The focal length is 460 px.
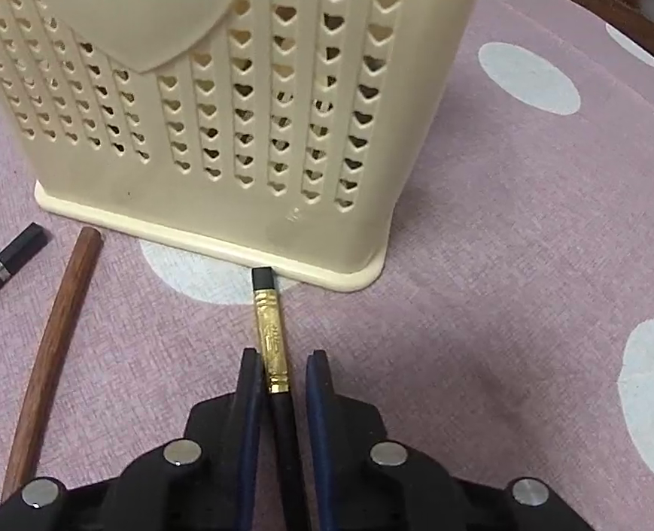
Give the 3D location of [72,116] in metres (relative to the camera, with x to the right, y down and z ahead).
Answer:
(-0.071, -0.042, 0.110)

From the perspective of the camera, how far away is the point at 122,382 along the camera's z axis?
0.395 feet

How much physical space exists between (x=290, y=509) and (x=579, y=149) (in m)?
0.210

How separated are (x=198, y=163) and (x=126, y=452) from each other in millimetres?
81

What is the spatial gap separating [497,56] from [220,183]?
0.697 ft

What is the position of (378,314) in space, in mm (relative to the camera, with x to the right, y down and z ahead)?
(16, 15, 144)

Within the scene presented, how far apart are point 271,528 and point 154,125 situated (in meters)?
0.107

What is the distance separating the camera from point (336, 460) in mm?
81

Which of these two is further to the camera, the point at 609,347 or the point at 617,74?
the point at 617,74

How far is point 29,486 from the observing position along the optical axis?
62mm

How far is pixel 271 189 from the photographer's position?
11.8cm

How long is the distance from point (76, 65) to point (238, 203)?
0.058 meters

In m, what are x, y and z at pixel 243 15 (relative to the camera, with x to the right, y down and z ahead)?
(-0.015, -0.046, 0.076)

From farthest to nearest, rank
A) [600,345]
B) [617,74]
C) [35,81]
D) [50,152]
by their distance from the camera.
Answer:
1. [617,74]
2. [600,345]
3. [50,152]
4. [35,81]

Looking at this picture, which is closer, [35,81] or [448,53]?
[448,53]

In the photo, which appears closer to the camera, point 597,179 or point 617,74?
point 597,179

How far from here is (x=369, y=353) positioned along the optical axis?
0.446ft

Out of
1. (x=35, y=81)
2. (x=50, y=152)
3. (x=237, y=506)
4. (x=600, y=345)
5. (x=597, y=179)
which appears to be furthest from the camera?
(x=597, y=179)

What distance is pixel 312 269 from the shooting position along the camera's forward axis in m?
0.143

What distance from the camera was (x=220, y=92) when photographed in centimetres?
9.4

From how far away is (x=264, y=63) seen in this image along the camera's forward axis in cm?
8.5

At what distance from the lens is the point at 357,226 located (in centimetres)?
12.4

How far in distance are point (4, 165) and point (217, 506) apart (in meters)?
0.171
